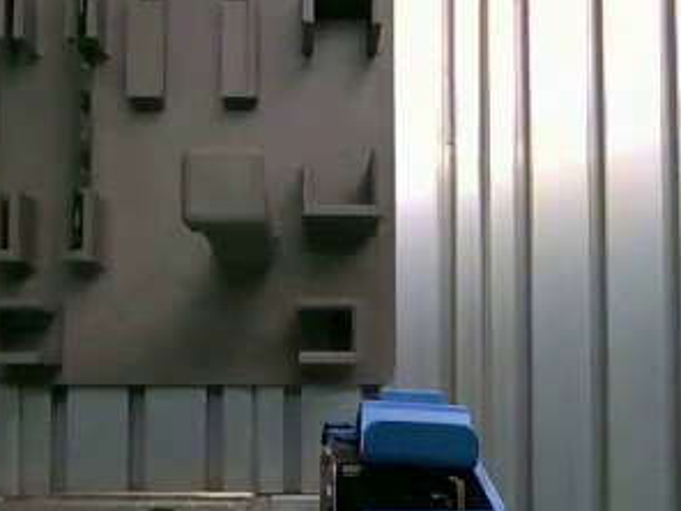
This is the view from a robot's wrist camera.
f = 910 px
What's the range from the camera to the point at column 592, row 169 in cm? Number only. 48.6
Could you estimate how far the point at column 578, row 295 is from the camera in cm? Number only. 47.4
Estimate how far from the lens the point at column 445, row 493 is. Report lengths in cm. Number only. 13.1
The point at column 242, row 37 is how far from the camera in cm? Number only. 47.3
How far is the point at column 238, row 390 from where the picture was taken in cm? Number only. 45.9
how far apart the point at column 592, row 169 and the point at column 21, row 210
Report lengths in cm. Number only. 29.1
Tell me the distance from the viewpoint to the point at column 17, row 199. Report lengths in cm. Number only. 44.4
